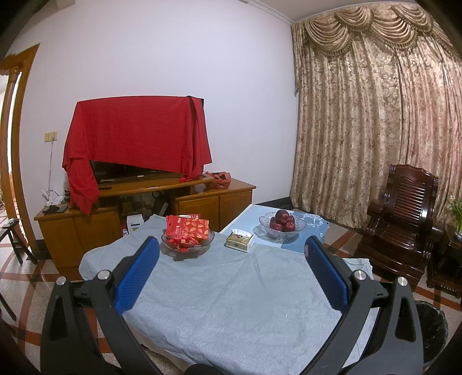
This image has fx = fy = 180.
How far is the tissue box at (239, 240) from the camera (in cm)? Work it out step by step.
True size ≈ 12.9 cm
Edge pixels: (227, 238), (252, 244)
Size in the image = √((252 − 227)² + (244 − 238)²) = 26 px
Distance from the camera = focal length × true size / size in the image = 180 × 12.9 / 26 = 89.3 cm
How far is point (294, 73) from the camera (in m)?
2.45
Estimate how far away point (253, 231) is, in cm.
104.3
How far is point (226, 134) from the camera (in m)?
2.01
